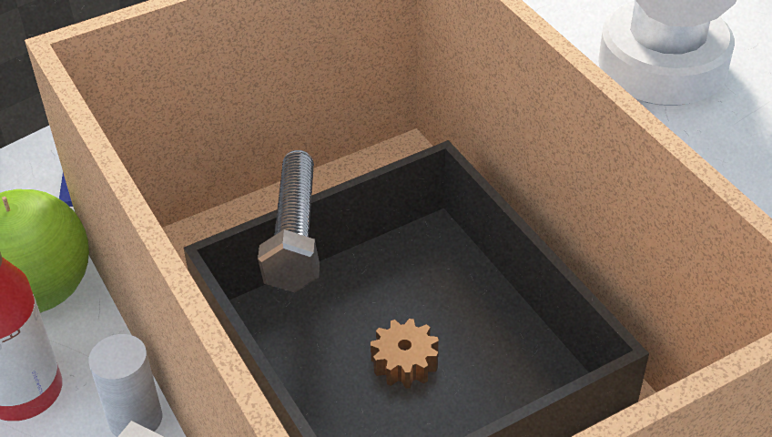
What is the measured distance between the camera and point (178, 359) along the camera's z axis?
582 millimetres

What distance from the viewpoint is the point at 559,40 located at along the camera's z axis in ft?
2.125

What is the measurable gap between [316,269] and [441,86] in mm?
196

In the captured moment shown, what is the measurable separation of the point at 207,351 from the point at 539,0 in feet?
1.846

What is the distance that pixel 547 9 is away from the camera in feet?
3.144

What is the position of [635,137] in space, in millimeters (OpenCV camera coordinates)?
(129, -42, 604)

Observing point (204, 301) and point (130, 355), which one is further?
point (130, 355)

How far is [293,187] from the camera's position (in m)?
0.699

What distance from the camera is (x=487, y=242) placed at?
748mm

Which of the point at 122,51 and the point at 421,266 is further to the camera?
the point at 421,266

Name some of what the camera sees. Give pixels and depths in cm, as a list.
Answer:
- cylinder (125,382): 63.2 cm
- bin (438,278): 74.5 cm

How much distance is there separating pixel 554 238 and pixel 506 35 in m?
0.130

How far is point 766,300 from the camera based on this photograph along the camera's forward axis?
1.827 ft

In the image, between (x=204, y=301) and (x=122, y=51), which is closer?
(x=204, y=301)

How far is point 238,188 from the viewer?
2.622 feet

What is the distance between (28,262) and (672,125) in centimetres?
46.0

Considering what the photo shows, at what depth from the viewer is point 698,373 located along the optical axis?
48.5 centimetres

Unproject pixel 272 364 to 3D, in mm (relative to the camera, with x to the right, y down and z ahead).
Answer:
(-68, 87, 699)
